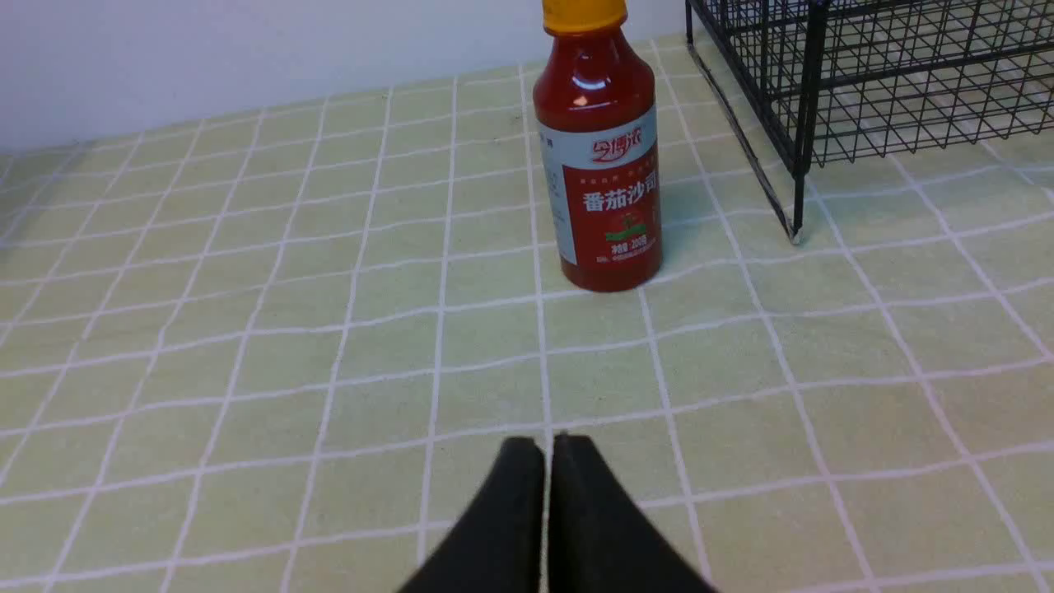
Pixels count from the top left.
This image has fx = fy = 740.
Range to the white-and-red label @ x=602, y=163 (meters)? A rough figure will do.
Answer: 0.30
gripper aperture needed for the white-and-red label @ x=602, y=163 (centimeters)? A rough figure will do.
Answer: 5
